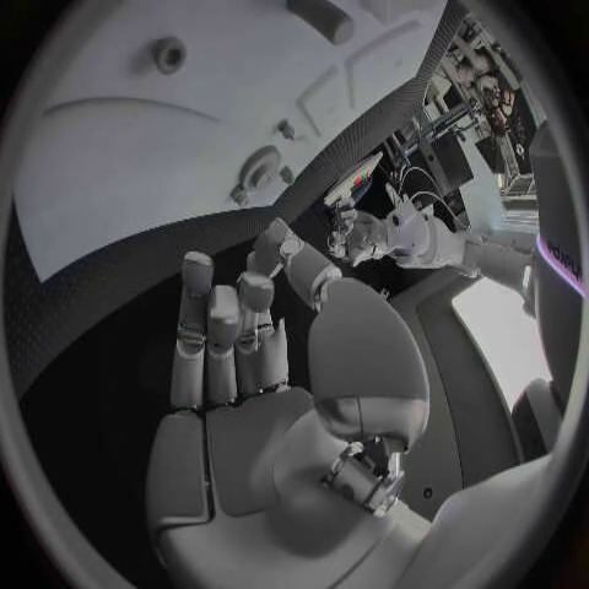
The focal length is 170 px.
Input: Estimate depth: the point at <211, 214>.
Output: Estimated at 0.212 metres.
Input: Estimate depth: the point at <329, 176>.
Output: Estimated at 0.481 metres.
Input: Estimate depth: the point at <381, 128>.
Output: Estimated at 0.337 metres.
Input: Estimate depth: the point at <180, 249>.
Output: Estimated at 0.218 metres.
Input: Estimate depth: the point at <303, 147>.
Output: Estimated at 0.225 metres.
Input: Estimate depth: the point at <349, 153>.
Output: Estimated at 0.397 metres.
